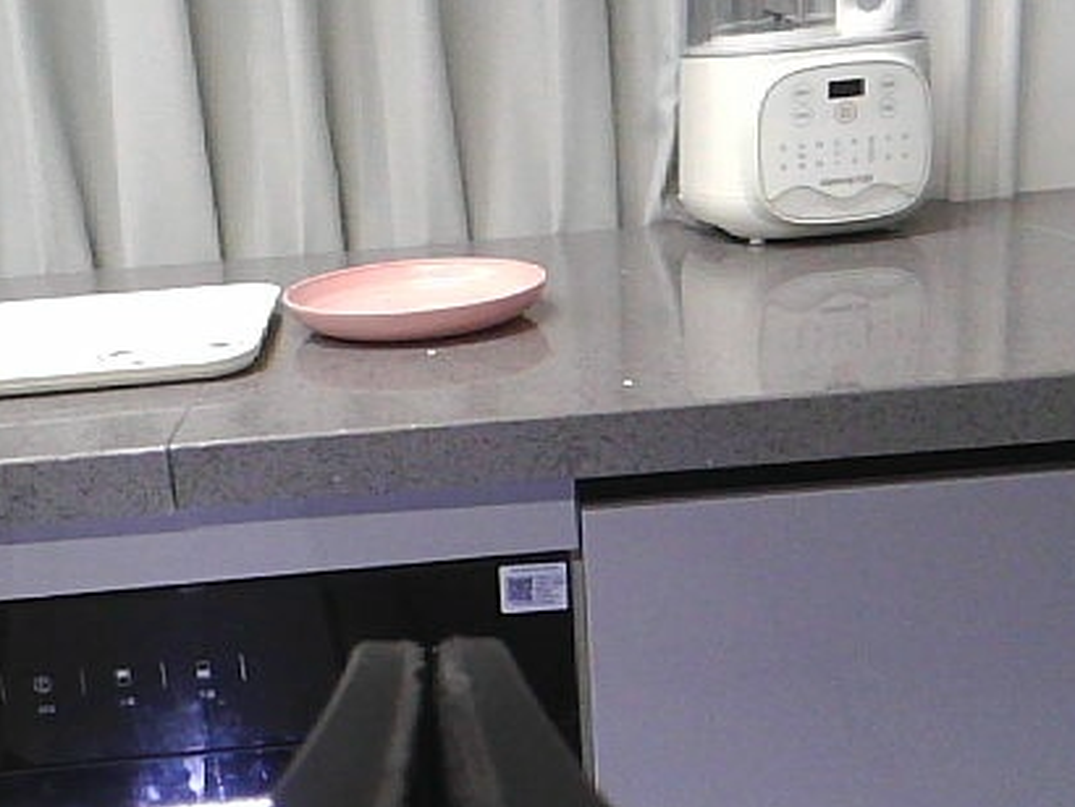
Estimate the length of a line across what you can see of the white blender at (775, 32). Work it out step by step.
Real span ≈ 21.1 cm
Opposite edges: (688, 32), (918, 32)
Apparent span = 918 - 688 = 230 px
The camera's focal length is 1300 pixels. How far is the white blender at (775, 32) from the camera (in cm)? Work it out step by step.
Depth = focal length * real span / apparent span = 1300 * 21.1 / 230 = 119.3 cm
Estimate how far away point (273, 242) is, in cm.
135.3
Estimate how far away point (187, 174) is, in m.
1.317
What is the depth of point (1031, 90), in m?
1.315
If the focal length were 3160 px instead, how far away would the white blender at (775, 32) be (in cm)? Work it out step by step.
Depth = focal length * real span / apparent span = 3160 * 21.1 / 230 = 289.9 cm
